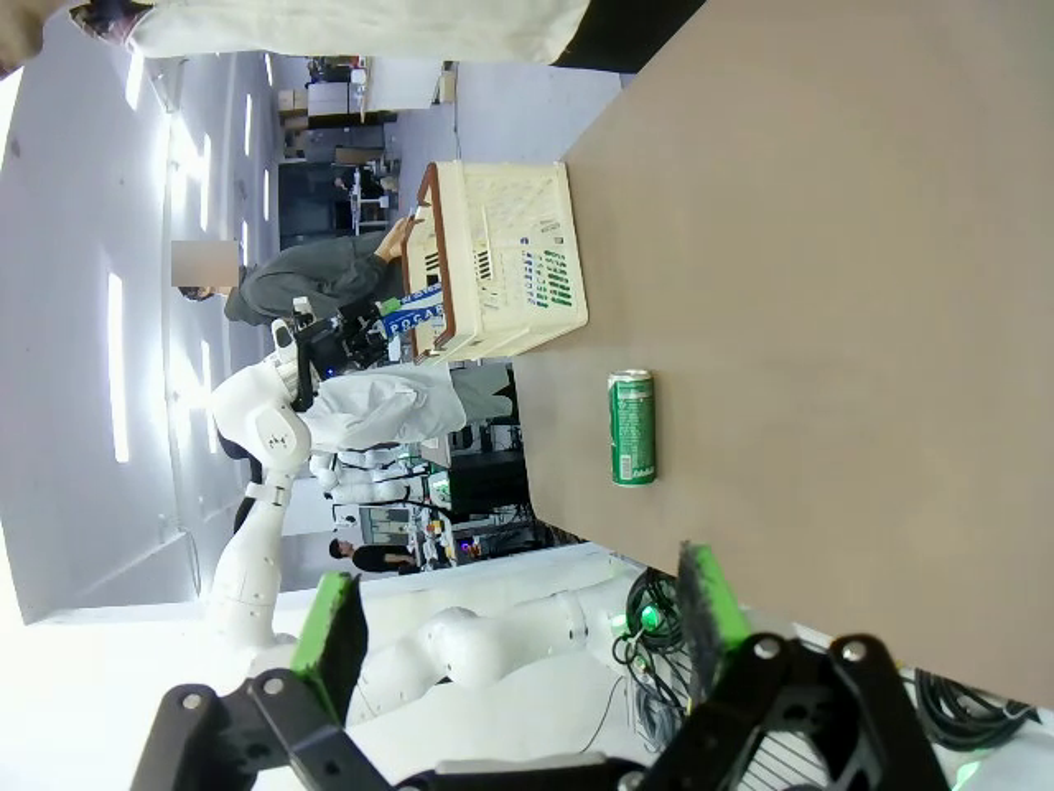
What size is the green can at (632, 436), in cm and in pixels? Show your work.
True size ≈ 13.5 cm
Edges: (630, 369), (634, 486)
Size in pixels = √((634 − 630)² + (486 − 369)²) = 117 px
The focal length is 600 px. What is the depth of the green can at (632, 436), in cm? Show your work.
Depth = focal length × true size ÷ size in pixels = 600 × 13.5 ÷ 117 = 69.2 cm
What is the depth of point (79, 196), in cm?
230.8
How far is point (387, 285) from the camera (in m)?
1.979
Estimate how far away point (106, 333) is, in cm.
267.5
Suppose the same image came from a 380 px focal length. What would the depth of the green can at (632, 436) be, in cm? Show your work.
Depth = focal length × true size ÷ size in pixels = 380 × 13.5 ÷ 117 = 43.8 cm
